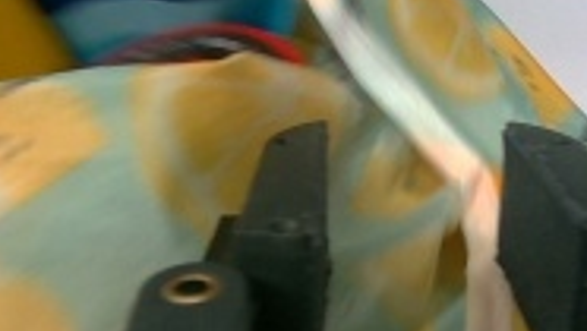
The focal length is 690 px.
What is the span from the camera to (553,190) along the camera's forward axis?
0.249 feet

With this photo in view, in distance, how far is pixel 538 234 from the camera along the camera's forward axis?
80mm

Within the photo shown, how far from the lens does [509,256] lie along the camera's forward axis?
0.090 meters

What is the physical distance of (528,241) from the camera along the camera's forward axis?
83 mm

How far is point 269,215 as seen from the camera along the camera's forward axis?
0.073 metres

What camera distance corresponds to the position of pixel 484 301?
0.106 m
